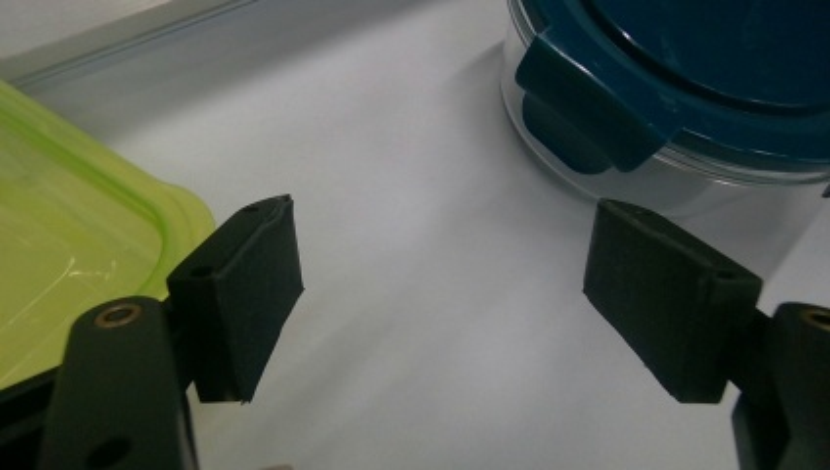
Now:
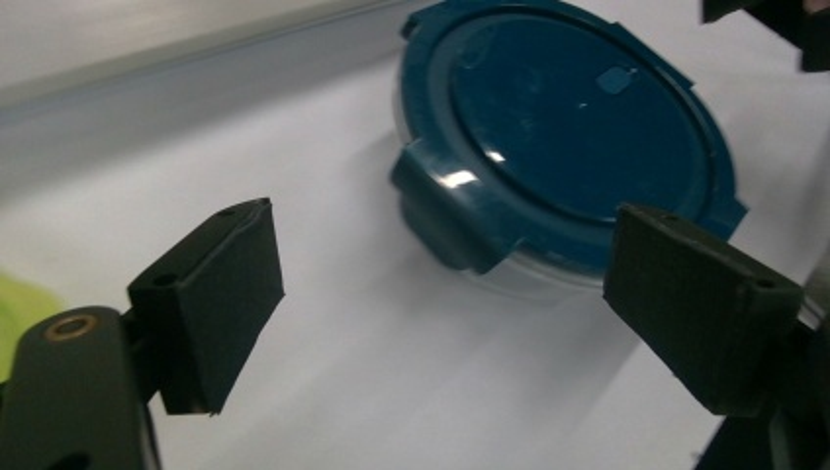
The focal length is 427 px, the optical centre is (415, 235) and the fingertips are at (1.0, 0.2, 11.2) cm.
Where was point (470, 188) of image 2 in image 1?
[611, 72]
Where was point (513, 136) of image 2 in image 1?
[649, 16]
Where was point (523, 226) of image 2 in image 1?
[679, 109]
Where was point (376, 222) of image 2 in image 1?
[479, 144]
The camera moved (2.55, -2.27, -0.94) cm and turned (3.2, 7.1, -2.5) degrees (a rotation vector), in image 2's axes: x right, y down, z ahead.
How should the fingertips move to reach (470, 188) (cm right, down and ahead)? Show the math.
Same point in image 1: (611, 72)
Lens distortion: small
Corrected for the turn = (611, 72) rotated by (-3.2, -7.1, 2.5) degrees = (553, 113)
Parallax in x = 553 − 470 = 83 px
Pixels from centre = 553 − 415 = 138 px
Depth = (focal length × move right − pixels from centre × move ahead) / parallax = (427 × 2.55 − 138 × (-0.94)) / 83 = (1088.85 − (-129.72)) / 83 = 1218.57 / 83 = 14.7 cm
Right of the camera = (x − centre x) × depth / focal length = (470 − 415) × 14.7 / 427 = 1.9 cm
Down from the camera = (y − centre y) × depth / focal length = (188 − 235) × 14.7 / 427 = -1.6 cm
From the fingertips = (right, down, depth) − fingertips = (1.9, -1.6, 14.7) − (1.0, 0.2, 11.2) = (0.9, -1.8, 3.5) cm
If I closed now, would that point be between the fingertips? no
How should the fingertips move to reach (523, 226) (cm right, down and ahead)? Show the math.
Same point in image 1: (679, 109)
Lens distortion: small
Corrected for the turn = (679, 109) rotated by (-3.2, -7.1, 2.5) degrees = (612, 151)
Parallax in x = 612 − 523 = 89 px
Pixels from centre = 612 − 415 = 197 px
Depth = (focal length × move right − pixels from centre × move ahead) / parallax = (427 × 2.55 − 197 × (-0.94)) / 89 = (1088.85 − (-185.18)) / 89 = 1274.03 / 89 = 14.3 cm
Right of the camera = (x − centre x) × depth / focal length = (523 − 415) × 14.3 / 427 = 3.6 cm
Down from the camera = (y − centre y) × depth / focal length = (226 − 235) × 14.3 / 427 = -0.3 cm
From the fingertips = (right, down, depth) − fingertips = (3.6, -0.3, 14.3) − (1.0, 0.2, 11.2) = (2.6, -0.5, 3.1) cm
If I closed now, would that point be between the fingertips? no
